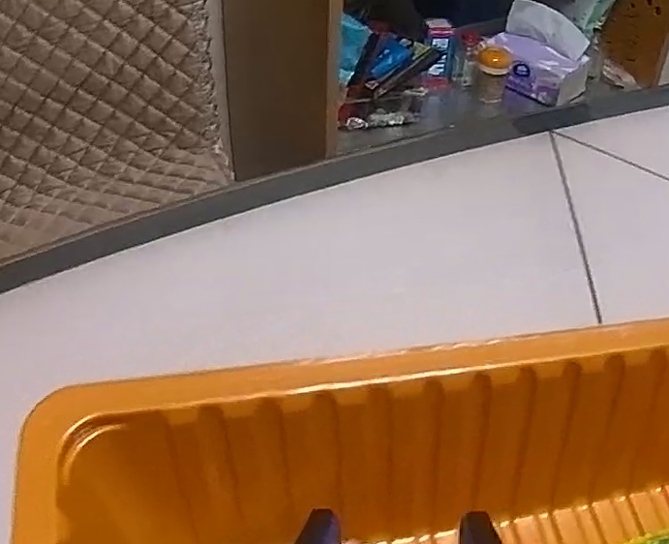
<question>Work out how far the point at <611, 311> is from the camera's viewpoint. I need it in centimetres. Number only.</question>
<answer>31.4</answer>
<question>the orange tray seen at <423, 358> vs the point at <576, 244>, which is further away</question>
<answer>point at <576, 244></answer>
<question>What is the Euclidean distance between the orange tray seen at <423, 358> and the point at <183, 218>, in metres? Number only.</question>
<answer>0.182</answer>
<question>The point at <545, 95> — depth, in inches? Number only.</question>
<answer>40.2</answer>
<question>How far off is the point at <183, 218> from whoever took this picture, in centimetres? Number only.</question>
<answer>34.7</answer>
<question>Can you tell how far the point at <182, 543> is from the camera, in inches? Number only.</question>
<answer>8.5</answer>
